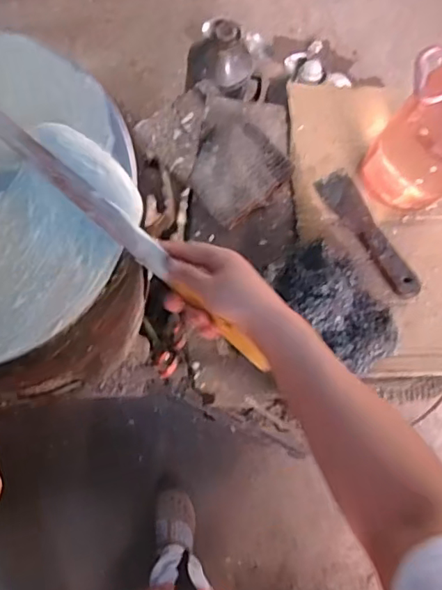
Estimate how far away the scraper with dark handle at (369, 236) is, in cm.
66.3
